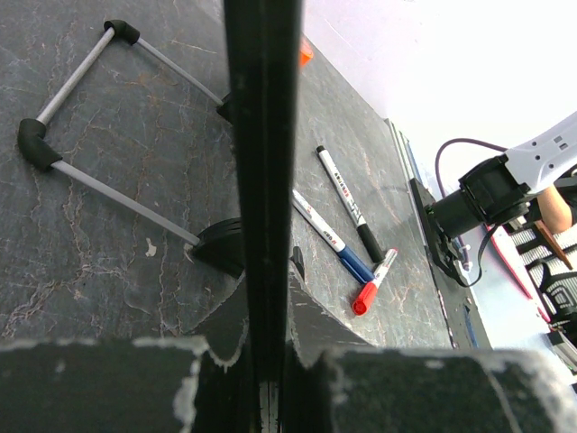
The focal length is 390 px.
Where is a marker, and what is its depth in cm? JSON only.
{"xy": [366, 234], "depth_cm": 39.8}
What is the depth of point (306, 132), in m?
0.446
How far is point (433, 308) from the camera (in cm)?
44.3
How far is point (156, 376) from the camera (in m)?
0.033
